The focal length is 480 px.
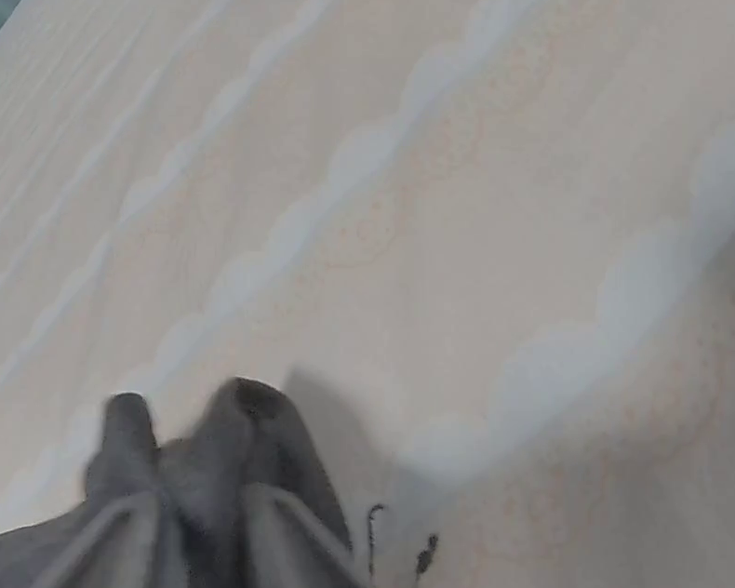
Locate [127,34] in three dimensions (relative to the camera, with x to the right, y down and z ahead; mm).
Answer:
(-149, -173, 264)

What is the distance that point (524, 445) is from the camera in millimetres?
96

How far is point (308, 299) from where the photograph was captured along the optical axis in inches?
5.11

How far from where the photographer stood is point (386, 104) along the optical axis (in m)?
0.138

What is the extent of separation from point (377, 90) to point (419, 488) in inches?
4.26

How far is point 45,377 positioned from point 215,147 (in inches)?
5.06

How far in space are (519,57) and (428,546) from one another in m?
0.116

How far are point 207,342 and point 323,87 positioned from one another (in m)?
0.091

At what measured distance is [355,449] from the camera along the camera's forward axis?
0.110m

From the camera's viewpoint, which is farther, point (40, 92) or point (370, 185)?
point (40, 92)

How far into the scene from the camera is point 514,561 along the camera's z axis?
0.089 meters

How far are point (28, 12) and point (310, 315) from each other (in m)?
0.860

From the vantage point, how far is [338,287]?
5.00 inches

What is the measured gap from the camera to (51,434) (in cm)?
16.5

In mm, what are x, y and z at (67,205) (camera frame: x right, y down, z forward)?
(-160, -47, 224)

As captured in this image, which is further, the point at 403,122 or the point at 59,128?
the point at 59,128

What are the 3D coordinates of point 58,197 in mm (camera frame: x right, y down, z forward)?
(-175, -55, 235)

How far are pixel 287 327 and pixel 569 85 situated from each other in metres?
0.094

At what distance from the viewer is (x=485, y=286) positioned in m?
0.110

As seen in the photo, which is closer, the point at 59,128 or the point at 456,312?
the point at 456,312

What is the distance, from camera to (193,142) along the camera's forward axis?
0.180 metres

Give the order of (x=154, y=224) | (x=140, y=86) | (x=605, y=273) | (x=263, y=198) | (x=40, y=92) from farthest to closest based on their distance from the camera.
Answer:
1. (x=40, y=92)
2. (x=140, y=86)
3. (x=154, y=224)
4. (x=263, y=198)
5. (x=605, y=273)

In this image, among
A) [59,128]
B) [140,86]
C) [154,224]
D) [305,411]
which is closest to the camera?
[305,411]
